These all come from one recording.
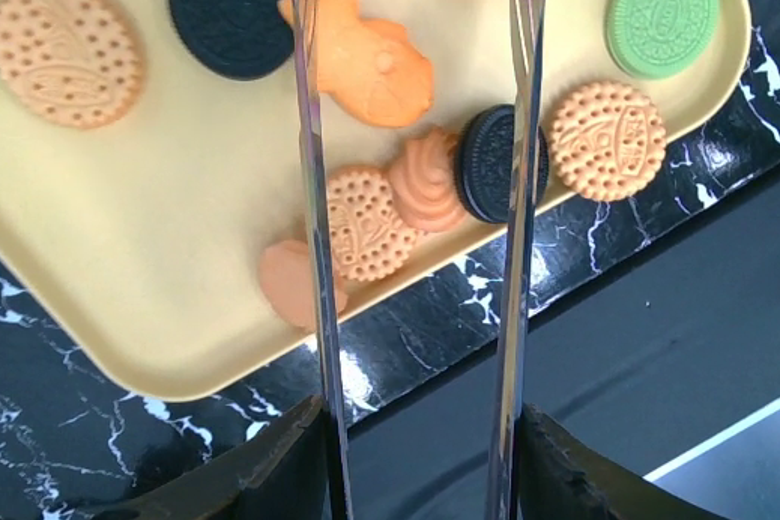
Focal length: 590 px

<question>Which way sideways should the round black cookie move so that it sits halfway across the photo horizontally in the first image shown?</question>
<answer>Right.</answer>
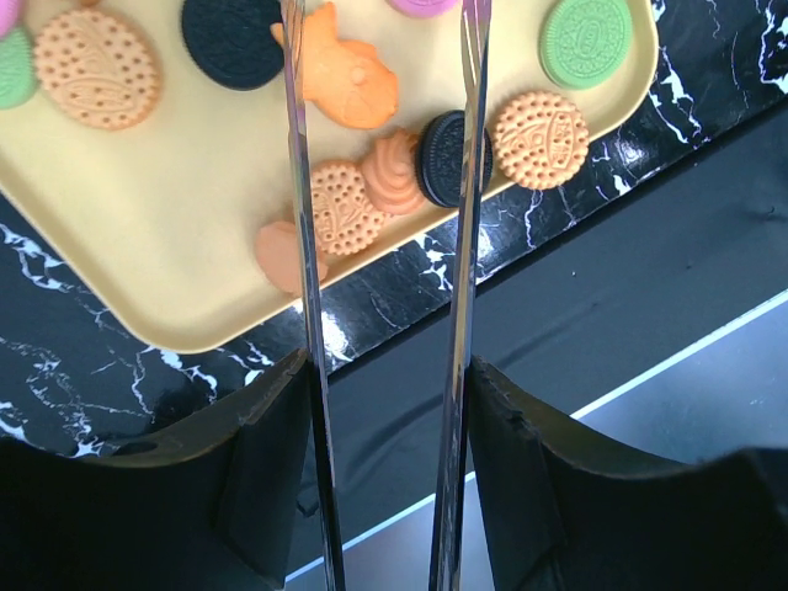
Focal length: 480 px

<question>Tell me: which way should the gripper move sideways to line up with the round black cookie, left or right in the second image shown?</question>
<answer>Left.</answer>
